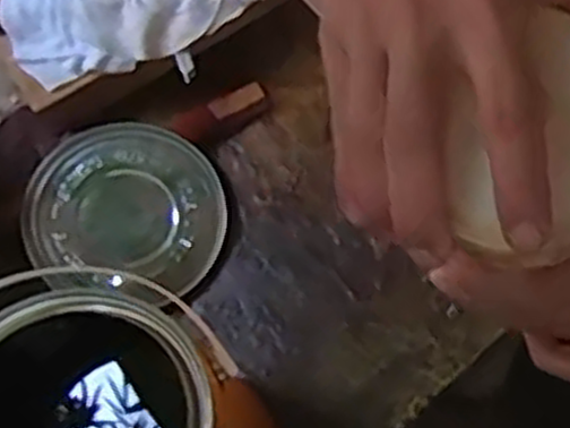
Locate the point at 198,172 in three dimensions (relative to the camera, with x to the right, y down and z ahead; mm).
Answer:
(-70, -34, 759)

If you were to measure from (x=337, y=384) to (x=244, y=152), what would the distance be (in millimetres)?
219

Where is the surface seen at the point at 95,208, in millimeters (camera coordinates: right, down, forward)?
(-151, -3, 755)

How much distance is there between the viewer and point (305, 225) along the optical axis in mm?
747

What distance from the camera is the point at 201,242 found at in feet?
2.447

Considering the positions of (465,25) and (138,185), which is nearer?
(465,25)

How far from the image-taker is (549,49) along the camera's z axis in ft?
1.018

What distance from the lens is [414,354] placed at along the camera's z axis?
68.7cm

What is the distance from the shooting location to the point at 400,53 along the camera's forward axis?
0.968 ft

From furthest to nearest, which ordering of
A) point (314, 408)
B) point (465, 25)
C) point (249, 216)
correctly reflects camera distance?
point (249, 216) → point (314, 408) → point (465, 25)

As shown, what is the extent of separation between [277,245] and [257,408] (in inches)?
5.42

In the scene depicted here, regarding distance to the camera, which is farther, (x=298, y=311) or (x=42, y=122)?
(x=42, y=122)

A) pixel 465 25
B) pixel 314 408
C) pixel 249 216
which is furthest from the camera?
pixel 249 216

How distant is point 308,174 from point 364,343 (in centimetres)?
15.9

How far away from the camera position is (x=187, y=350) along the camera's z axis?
535 millimetres

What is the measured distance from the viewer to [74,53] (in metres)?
0.772

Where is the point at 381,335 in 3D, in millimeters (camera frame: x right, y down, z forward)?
(78, 98, 696)

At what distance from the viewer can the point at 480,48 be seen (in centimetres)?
28.4

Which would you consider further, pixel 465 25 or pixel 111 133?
pixel 111 133

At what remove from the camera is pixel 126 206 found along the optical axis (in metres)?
0.754

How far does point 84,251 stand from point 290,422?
21.9 cm

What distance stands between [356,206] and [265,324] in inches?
16.26

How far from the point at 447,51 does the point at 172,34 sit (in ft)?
1.618
